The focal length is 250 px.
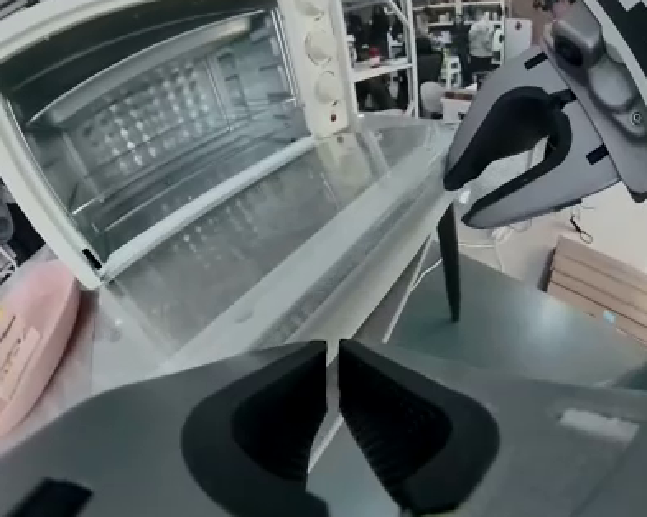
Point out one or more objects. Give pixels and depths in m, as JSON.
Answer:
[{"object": "white toaster oven", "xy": [167, 106], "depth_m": 0.353}]

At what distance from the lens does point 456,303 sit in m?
0.797

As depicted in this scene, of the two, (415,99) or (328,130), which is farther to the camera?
(415,99)

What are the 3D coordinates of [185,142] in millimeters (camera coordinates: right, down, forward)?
(-264, -209, 404)

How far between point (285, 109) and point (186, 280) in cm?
28.5

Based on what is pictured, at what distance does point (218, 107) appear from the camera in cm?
41.2

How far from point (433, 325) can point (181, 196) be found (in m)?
0.926

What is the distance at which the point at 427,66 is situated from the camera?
1720 millimetres

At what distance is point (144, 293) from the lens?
217 mm

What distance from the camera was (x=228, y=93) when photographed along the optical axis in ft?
1.314

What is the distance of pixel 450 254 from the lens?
59.3cm

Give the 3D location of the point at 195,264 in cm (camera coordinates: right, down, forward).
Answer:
(-12.5, 0.8, 23.2)

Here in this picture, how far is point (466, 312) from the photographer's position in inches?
35.70

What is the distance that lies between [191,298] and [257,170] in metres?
0.178

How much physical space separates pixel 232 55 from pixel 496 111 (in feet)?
1.377

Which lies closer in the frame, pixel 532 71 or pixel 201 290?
pixel 532 71

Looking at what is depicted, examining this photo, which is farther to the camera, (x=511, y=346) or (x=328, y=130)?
(x=511, y=346)

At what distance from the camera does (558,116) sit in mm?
89
